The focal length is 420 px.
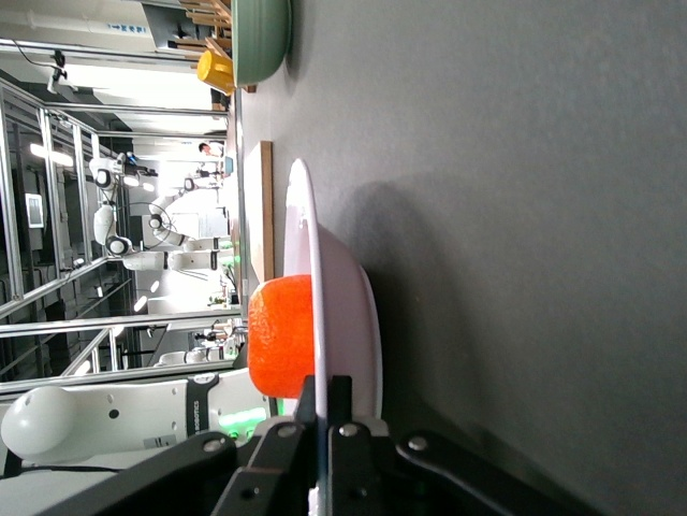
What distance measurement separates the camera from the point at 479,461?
0.102 m

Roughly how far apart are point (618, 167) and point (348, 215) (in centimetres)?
18.1

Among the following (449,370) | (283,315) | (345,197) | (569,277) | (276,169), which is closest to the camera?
(569,277)

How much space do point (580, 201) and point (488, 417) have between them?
6.8 centimetres

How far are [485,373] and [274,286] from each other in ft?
0.392

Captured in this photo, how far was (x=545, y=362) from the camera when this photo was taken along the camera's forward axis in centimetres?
9.9

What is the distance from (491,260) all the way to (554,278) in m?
0.024

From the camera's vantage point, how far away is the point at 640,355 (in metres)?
0.076

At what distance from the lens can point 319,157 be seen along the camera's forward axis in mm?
325

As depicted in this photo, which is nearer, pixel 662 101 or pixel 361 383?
pixel 662 101

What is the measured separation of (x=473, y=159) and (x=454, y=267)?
3.5 centimetres

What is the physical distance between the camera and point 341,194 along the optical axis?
26.5 cm

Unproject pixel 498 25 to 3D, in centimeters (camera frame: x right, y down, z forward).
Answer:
(4.1, -6.4, 11.2)

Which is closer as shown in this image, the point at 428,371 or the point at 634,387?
the point at 634,387

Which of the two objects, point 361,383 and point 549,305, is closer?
point 549,305

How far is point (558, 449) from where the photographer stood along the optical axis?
96 mm

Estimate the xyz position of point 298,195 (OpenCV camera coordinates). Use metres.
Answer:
(-0.026, -0.035, 0.227)

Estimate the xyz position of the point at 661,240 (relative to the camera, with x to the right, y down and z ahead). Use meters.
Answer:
(0.055, -0.003, 0.072)

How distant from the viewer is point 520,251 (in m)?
0.107

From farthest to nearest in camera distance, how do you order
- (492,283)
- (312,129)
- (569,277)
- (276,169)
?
(276,169) → (312,129) → (492,283) → (569,277)

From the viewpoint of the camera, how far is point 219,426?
0.688 meters

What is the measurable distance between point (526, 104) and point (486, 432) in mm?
93

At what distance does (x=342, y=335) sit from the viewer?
16.0 centimetres
